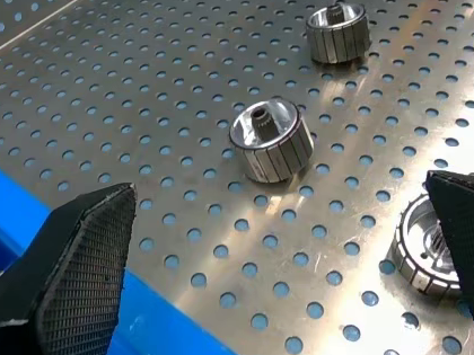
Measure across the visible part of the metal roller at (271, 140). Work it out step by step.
Real size ≈ 3.5 cm
Edges: (238, 157), (304, 124)
Apparent size = √((304 - 238)² + (157 - 124)²) = 74 px
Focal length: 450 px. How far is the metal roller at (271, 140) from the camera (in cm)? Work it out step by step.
Distance from the camera = focal length · real size / apparent size = 450 · 3.5 / 74 = 21.3 cm
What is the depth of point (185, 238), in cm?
20.2
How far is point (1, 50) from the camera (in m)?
0.341
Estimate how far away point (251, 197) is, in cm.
21.3
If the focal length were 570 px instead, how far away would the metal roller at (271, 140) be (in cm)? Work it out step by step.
Distance from the camera = focal length · real size / apparent size = 570 · 3.5 / 74 = 27.0 cm
